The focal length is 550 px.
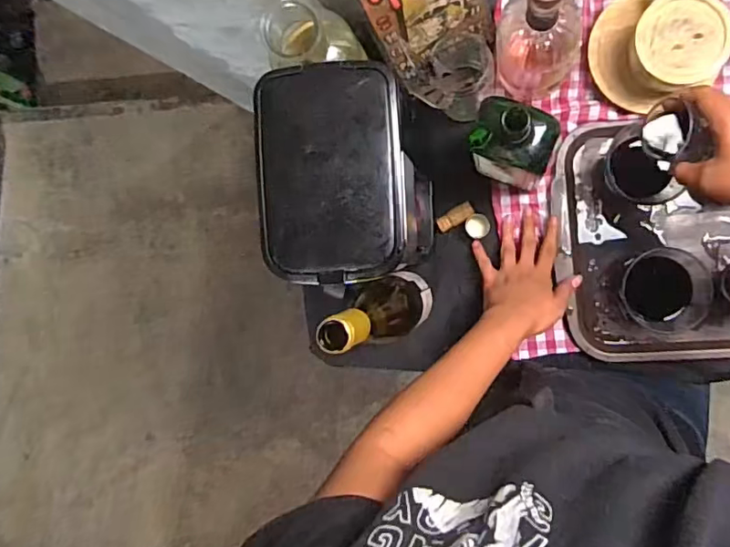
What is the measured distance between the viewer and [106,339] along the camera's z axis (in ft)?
5.466

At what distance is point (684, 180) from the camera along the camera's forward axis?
460 millimetres

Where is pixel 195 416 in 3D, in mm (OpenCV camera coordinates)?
(-462, 393, 1599)

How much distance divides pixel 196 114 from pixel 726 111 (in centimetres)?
150.1

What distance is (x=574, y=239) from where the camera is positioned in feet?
2.219

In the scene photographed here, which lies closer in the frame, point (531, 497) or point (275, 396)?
point (531, 497)

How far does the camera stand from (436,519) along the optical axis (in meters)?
0.322

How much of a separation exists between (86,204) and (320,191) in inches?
58.16

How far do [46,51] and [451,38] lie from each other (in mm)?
1918

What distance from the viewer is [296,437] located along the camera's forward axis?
157.9 cm

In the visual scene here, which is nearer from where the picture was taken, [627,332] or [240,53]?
[627,332]

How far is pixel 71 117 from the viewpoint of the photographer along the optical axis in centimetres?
174.4

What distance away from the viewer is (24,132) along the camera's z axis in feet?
5.738

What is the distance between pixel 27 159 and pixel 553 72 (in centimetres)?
168.2

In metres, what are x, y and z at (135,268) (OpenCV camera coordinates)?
(-0.660, -0.019, 1.678)

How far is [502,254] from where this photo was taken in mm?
692

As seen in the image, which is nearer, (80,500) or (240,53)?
(240,53)

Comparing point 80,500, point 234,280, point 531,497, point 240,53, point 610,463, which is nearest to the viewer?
point 531,497

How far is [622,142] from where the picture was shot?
591 mm

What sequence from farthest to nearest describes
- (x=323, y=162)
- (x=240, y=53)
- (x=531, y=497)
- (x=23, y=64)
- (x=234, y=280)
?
(x=23, y=64) → (x=234, y=280) → (x=240, y=53) → (x=323, y=162) → (x=531, y=497)

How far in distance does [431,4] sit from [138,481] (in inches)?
60.89

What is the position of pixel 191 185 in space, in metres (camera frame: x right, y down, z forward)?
(-0.501, -0.262, 1.656)

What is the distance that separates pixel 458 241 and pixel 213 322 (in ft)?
3.327
